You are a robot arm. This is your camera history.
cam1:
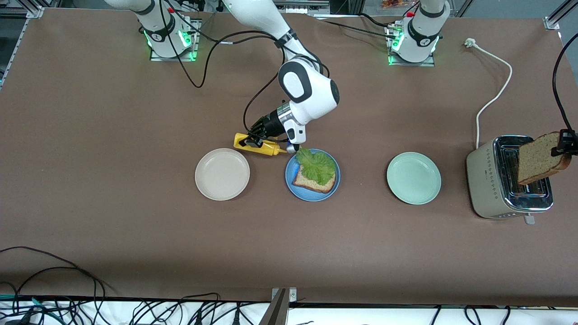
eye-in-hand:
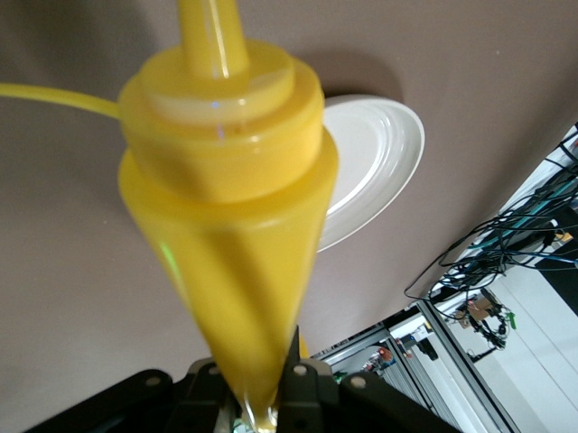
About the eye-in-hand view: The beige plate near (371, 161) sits 32.3 cm from the camera.
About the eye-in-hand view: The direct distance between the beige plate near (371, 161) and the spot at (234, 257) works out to 26.1 cm.
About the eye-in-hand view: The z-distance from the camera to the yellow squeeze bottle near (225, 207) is 8.2 cm.
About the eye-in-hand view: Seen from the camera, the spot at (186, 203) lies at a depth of 8.2 cm.
